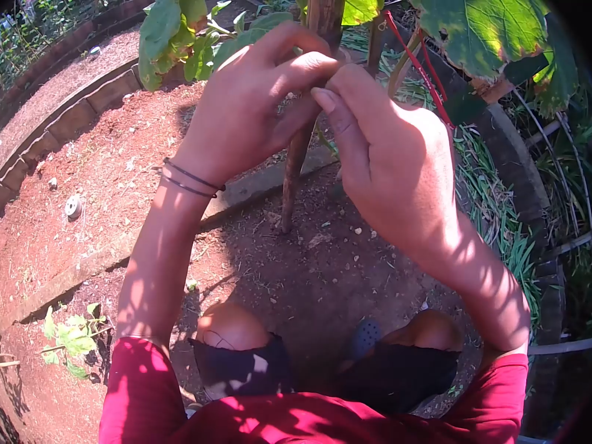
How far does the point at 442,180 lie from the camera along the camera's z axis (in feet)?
0.37

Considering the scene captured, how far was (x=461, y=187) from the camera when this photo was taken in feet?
3.52

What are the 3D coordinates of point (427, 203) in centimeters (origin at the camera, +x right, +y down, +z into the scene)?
(7.7, -1.1, 11.7)

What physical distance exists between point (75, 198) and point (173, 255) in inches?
39.62

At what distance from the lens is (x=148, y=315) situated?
0.21 m

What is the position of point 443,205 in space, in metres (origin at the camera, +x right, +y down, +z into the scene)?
(0.094, -0.011, 0.121)

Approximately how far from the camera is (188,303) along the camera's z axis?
0.64 m

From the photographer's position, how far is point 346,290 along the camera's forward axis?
744 mm

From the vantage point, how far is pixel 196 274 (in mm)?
664

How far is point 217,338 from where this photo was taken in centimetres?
26.8

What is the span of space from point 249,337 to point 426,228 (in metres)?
0.27

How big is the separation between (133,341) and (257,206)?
60.0cm

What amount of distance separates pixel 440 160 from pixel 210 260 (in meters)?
0.70

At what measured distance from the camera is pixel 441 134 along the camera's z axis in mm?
106

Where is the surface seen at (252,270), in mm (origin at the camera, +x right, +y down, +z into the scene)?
(-138, 154, 710)

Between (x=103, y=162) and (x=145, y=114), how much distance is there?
317 mm

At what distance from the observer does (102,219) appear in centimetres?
69.0
